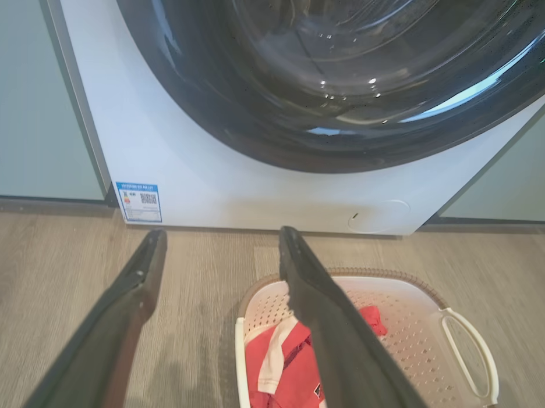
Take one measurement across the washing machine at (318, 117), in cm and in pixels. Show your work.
Physical size ≈ 60.7 cm
Endpoints: (92, 117), (532, 117)
Size in the image = 532 − 92 = 440 px
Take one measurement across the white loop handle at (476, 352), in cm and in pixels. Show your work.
Physical size ≈ 4.0 cm
Endpoints: (458, 362), (488, 347)
Size in the image = √((488 − 458)² + (362 − 347)²) = 34 px
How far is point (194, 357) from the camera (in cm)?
44.2
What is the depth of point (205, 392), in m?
0.413
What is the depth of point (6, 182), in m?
0.476
